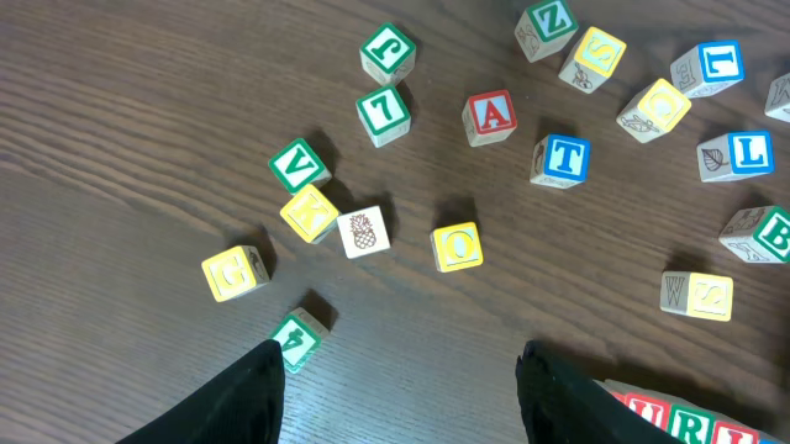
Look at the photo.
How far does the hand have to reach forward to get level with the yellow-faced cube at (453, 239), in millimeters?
170 millimeters

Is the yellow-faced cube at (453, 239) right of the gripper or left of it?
right

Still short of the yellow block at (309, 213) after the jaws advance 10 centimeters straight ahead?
yes

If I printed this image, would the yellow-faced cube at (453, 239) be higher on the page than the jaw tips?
yes

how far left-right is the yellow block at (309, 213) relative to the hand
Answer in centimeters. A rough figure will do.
left by 6 centimeters

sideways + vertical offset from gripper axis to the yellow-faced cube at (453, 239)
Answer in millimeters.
right by 38 millimeters / down by 59 millimeters

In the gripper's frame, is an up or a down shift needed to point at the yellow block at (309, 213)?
down

